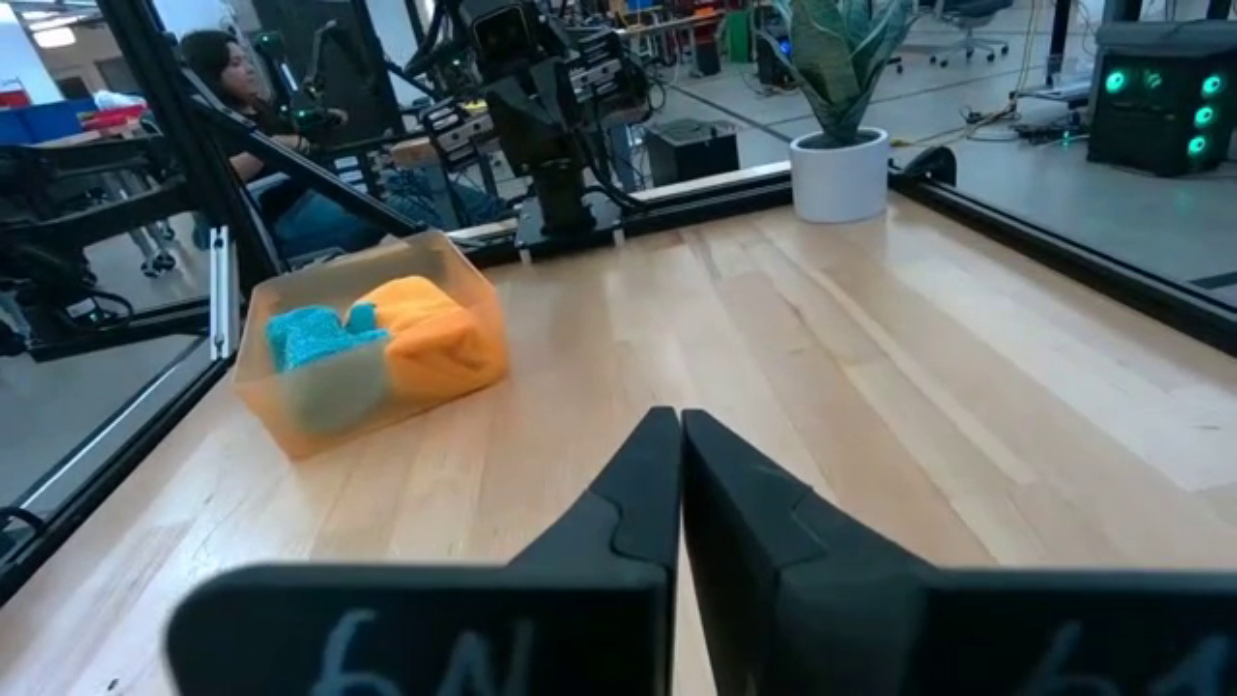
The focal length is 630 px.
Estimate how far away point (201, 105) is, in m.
0.630
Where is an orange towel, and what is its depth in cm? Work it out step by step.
Location: (445, 354)
Opposite edges: (385, 358), (473, 317)
Span in the image = sqrt((473 - 385)^2 + (358 - 317)^2) = 97 px
Real span: about 6.7 cm
Distance from the camera = focal length * real span / span in the image = 630 * 6.7 / 97 = 43.5 cm
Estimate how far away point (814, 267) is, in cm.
56.2
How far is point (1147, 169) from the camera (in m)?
2.389
